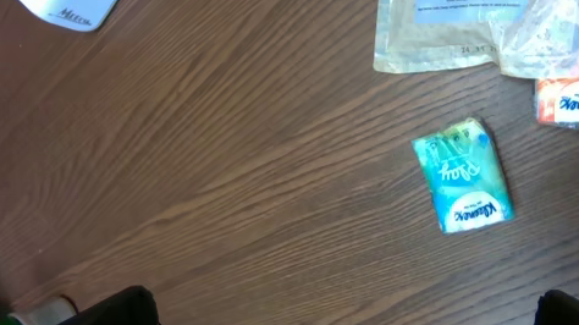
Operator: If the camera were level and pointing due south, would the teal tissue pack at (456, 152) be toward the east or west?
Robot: west
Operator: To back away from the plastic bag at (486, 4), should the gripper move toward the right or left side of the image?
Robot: left
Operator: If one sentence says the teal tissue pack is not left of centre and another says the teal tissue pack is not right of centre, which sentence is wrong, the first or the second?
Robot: the second
